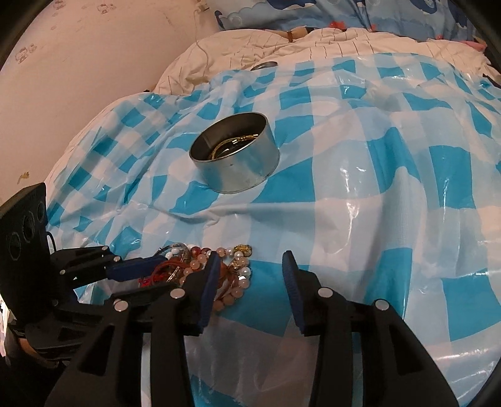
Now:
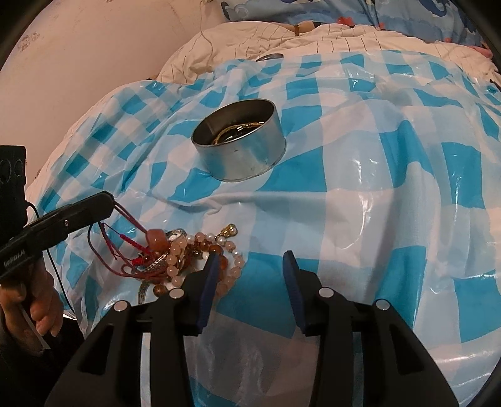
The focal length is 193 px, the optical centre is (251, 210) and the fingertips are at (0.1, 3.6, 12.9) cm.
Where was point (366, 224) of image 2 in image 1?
[353, 230]
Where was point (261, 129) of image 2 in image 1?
[255, 142]
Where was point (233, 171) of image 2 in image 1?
[229, 184]
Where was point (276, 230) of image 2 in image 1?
[270, 239]
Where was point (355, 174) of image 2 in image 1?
[342, 183]
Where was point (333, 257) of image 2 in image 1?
[324, 262]
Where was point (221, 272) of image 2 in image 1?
[221, 279]
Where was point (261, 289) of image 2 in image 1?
[258, 294]
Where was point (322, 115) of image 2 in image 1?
[313, 125]
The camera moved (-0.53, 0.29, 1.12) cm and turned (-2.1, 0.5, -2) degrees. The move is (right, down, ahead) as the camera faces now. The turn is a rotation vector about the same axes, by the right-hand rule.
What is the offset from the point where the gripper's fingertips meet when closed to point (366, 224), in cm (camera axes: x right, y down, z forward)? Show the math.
Match in image 1: (353, 230)
Lens distortion: too large to triangulate
Depth by eye ≈ 11.2 cm
Right of the camera ≈ 7.6 cm
Down from the camera ≈ 1.0 cm
From the fingertips = (right, down, depth) − fingertips = (7.6, 1.0, 11.2) − (0.1, 3.6, 12.9) = (7.5, -2.6, -1.7) cm
Would the fingertips close on that exact spot? no
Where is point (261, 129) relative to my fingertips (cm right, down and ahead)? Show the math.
Match in image 1: (255, 142)
Lens distortion: small
Corrected for the turn = (255, 142) rotated by (2.1, -0.5, 2) degrees = (256, 134)
Disparity in x = 256 − 261 = -5 px, too small to triangulate
Depth by eye ≈ 16.4 cm
Right of the camera ≈ 0.9 cm
Down from the camera ≈ -7.4 cm
From the fingertips = (right, down, depth) − fingertips = (0.9, -7.4, 16.4) − (0.1, 3.6, 12.9) = (0.8, -11.0, 3.5) cm
Would the fingertips close on that exact spot? no
